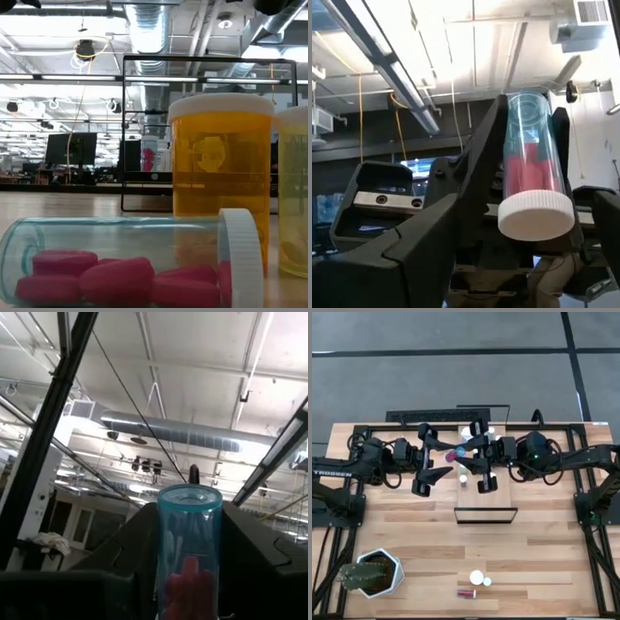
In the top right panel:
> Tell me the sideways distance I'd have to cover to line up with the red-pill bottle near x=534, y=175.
right: 0.2 centimetres
